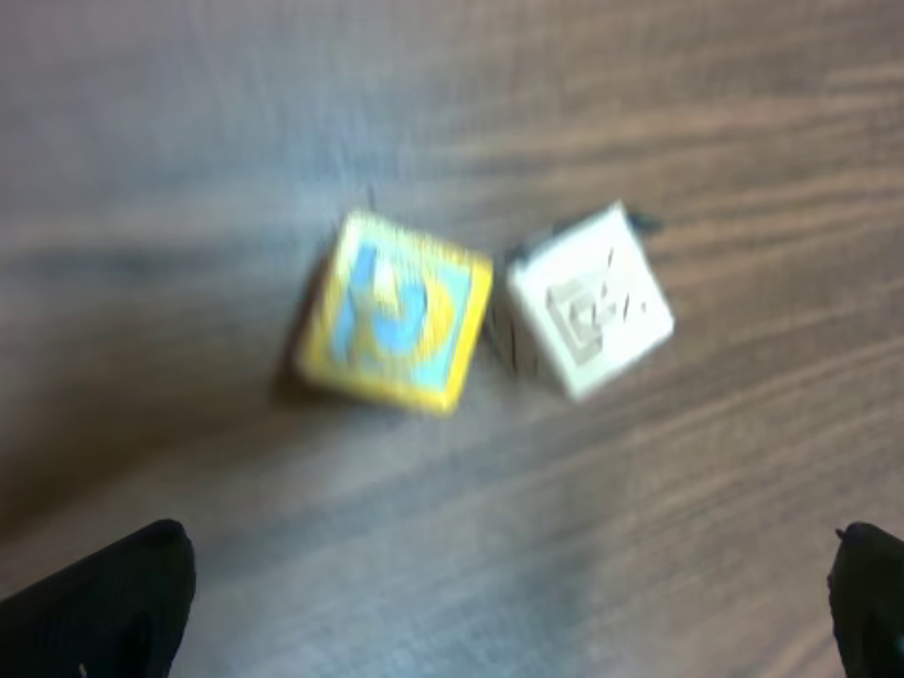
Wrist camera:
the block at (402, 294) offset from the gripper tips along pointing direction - 3.3 cm
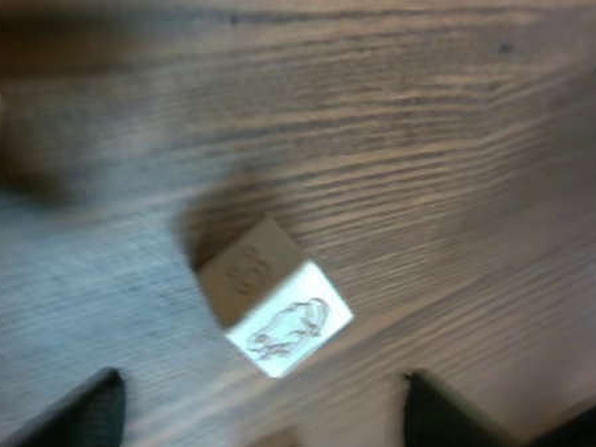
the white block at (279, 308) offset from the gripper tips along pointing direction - 2.4 cm
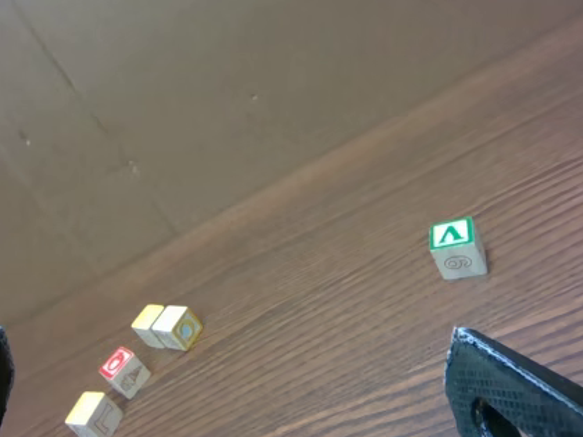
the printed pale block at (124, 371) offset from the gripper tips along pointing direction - 23.2 cm
